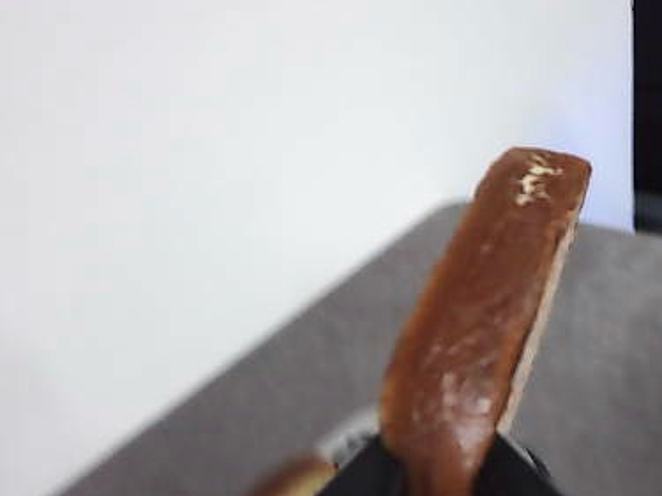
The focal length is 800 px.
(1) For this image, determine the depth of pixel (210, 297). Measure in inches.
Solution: 34.9 inches.
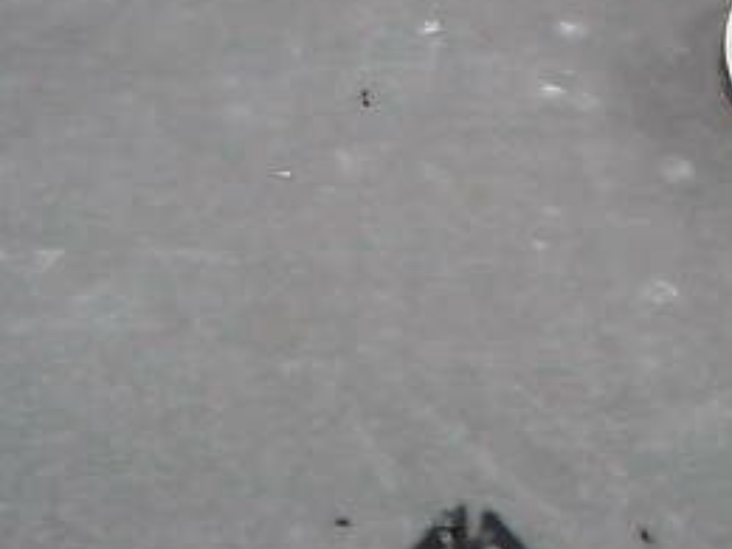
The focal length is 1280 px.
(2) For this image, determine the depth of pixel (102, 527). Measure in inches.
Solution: 12.2 inches.
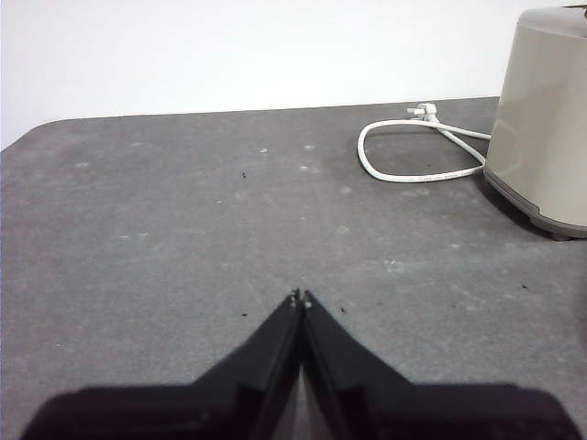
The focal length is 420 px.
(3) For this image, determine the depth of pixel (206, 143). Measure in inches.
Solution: 24.4 inches.
